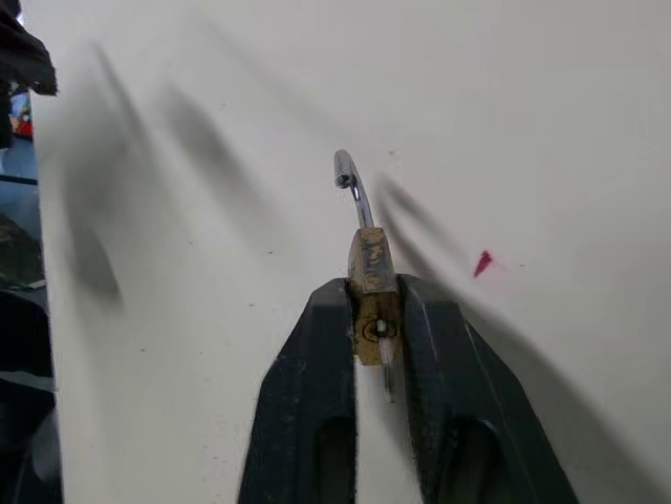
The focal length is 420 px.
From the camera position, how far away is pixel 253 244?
5.86 inches

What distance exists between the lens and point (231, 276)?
148 millimetres

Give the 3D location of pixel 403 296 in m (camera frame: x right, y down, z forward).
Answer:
(0.016, 0.010, 0.089)

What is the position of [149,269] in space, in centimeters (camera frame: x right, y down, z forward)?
(-7.6, 0.7, 17.3)

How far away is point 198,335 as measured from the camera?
0.14 meters

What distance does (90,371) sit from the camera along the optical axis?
0.17 m

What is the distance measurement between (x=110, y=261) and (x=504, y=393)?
18.0 centimetres

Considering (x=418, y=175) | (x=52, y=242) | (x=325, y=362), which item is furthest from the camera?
(x=52, y=242)

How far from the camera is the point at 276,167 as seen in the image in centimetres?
15.8

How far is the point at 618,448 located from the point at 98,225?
220mm

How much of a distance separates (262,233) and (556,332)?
0.10 m

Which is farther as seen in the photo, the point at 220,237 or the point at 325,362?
the point at 220,237

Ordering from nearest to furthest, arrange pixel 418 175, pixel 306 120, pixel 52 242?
pixel 418 175 < pixel 306 120 < pixel 52 242

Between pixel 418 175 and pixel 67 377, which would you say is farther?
pixel 67 377

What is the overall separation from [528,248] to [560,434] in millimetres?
43

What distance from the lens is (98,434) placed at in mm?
152

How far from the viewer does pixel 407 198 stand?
12.5 cm

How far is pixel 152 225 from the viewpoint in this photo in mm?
184

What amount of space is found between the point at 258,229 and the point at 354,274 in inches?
2.52

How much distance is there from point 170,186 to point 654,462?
18.7 cm

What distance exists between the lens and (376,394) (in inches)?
4.19

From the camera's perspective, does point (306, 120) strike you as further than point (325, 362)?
Yes

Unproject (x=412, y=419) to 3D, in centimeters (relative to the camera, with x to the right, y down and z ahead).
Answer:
(1.5, 3.1, 7.7)
